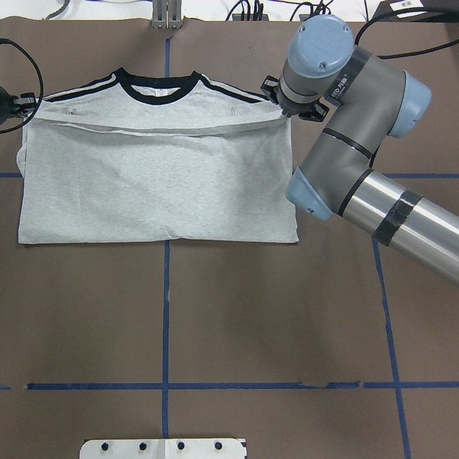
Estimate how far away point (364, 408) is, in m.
0.744
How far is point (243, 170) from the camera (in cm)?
89.1
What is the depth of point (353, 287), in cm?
82.2
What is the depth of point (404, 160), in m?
0.917
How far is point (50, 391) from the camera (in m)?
0.750
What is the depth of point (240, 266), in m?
0.832
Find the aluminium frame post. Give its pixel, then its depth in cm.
(167, 14), 99.1 cm
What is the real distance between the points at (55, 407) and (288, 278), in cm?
46.6
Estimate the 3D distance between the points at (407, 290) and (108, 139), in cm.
64.9
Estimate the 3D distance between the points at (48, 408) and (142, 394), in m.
0.156
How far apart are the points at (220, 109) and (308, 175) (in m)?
0.394
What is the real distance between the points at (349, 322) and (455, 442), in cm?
24.6
